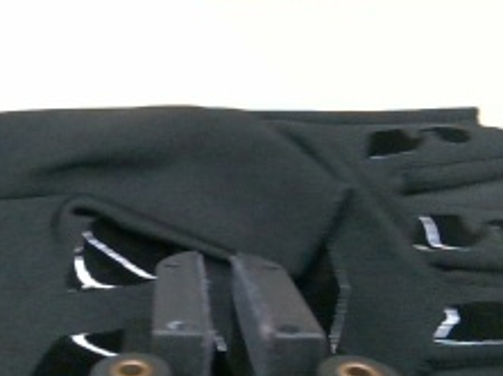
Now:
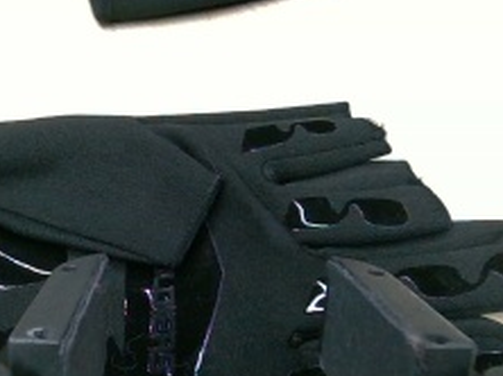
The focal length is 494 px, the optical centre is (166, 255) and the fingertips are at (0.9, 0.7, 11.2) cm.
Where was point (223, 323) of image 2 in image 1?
[343, 342]
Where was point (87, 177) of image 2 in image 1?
[202, 175]
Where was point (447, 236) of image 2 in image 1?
out of view
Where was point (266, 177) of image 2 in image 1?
[392, 187]
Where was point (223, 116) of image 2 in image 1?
[344, 116]
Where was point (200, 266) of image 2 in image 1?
[318, 279]
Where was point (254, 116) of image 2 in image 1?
[378, 118]
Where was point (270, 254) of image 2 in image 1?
[397, 274]
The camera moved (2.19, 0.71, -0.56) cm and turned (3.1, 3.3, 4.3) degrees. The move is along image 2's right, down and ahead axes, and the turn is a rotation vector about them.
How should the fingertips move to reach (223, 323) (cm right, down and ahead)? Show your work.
Same point in image 1: (343, 342)
Lens distortion: small
Corrected for the turn = (343, 342) rotated by (-3.1, -3.3, -4.3) degrees = (320, 355)
Disparity in x = 320 - 223 = 97 px
Pixels from centre = 320 - 166 = 154 px
Depth = (focal length × move right - pixels from centre × move ahead) / disparity = (494 × 2.19 - 154 × (-0.56)) / 97 = (1081.86 - (-86.24)) / 97 = 1168.1 / 97 = 12.0 cm
Right of the camera = (x - centre x) × depth / focal length = (223 - 166) × 12.0 / 494 = 1.4 cm
Down from the camera = (y - centre y) × depth / focal length = (323 - 255) × 12.0 / 494 = 1.7 cm
From the fingertips = (right, down, depth) - fingertips = (1.4, 1.7, 12.0) - (0.9, 0.7, 11.2) = (0.5, 1.0, 0.8) cm
If I closed now, would that point be between the fingertips? maybe
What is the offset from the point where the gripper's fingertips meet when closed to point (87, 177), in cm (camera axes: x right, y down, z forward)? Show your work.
Same point in image 1: (202, 175)
Lens distortion: small
Corrected for the turn = (202, 175) rotated by (-3.1, -3.3, -4.3) degrees = (168, 201)
Disparity in x = 168 - 87 = 81 px
Pixels from centre = 168 - 166 = 2 px
Depth = (focal length × move right - pixels from centre × move ahead) / disparity = (494 × 2.19 - 2 × (-0.56)) / 81 = (1081.86 - (-1.12)) / 81 = 1082.98 / 81 = 13.4 cm
Right of the camera = (x - centre x) × depth / focal length = (87 - 166) × 13.4 / 494 = -2.1 cm
Down from the camera = (y - centre y) × depth / focal length = (177 - 255) × 13.4 / 494 = -2.1 cm
From the fingertips = (right, down, depth) - fingertips = (-2.1, -2.1, 13.4) - (0.9, 0.7, 11.2) = (-3.0, -2.8, 2.2) cm
If I closed now, would that point be between the fingertips? no
